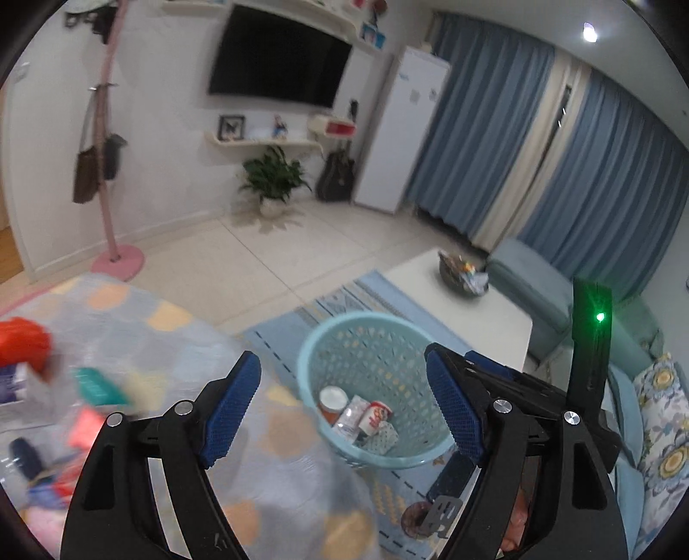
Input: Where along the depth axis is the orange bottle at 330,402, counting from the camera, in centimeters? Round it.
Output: 44
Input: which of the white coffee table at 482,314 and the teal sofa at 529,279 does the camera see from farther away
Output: teal sofa
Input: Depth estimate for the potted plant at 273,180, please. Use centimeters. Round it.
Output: 169
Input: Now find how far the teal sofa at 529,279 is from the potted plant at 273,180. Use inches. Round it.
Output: 72
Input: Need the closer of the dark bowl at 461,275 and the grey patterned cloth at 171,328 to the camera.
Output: grey patterned cloth
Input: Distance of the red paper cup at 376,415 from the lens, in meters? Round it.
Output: 0.51
